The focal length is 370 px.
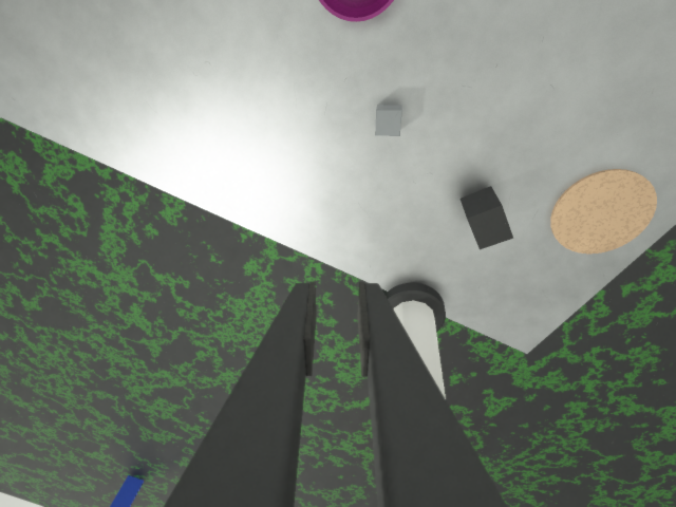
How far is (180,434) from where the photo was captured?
7.709 ft

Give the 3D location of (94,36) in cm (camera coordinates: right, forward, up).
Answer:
(-25.7, 38.9, 22.9)

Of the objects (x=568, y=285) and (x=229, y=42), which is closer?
(x=229, y=42)

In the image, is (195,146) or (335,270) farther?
(335,270)

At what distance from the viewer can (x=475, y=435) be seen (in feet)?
6.398

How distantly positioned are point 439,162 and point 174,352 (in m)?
1.891

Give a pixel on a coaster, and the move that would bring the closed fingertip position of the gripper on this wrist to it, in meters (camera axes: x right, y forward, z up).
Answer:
(603, 211), offset (0.297, 0.267, 0.065)

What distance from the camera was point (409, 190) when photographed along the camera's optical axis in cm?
43.3

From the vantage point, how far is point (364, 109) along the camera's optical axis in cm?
39.1

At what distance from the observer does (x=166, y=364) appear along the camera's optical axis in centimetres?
198.3

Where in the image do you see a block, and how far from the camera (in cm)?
(486,218), 38.3 cm

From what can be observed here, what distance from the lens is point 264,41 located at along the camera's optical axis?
37.0 cm

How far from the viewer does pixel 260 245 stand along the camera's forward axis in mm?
1483

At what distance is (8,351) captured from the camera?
6.927 feet

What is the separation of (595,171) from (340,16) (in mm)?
307

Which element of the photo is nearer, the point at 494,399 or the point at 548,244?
the point at 548,244

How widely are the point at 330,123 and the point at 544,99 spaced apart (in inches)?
8.54

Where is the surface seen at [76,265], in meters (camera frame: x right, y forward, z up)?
(-1.194, 1.679, -0.055)

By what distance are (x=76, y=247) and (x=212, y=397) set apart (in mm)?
1060

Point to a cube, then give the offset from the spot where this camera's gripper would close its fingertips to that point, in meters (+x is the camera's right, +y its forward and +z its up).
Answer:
(388,119), offset (0.051, 0.225, 0.152)
